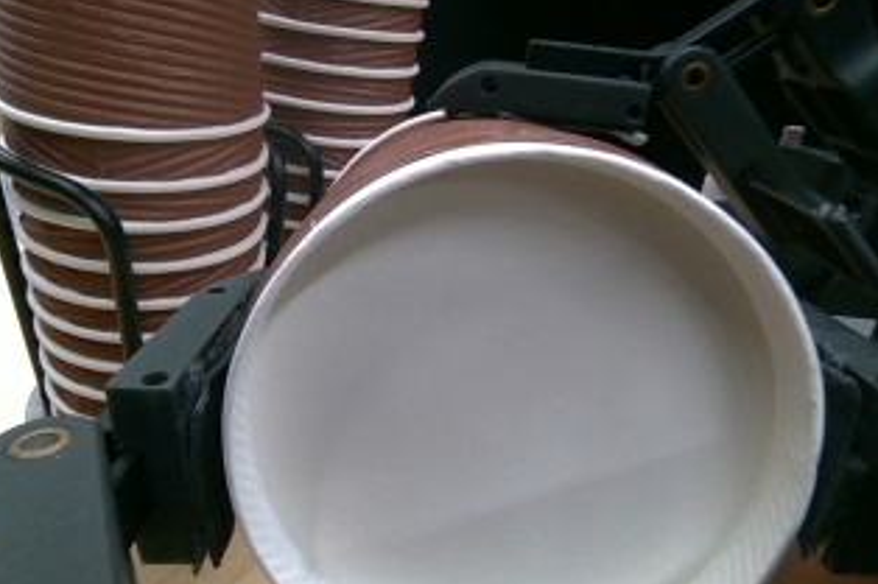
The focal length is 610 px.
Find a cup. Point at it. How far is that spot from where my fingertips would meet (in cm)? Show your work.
Where the fingertips would meet: at (476, 342), depth: about 11.4 cm
Cup: at (527, 395), depth: about 7.9 cm
Ahead = object depth - fingertip depth = 7.9 - 11.4 = -3.5 cm
Right of the fingertips: about 0.4 cm
Down from the fingertips: about 0.5 cm
Distance = sqrt(ahead^2 + right^2 + down^2) = sqrt((-3.5)^2 + 0.4^2 + 0.5^2) = 3.6 cm
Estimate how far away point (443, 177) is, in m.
0.075
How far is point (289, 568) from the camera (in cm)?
7.8
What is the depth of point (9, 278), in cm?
22.8
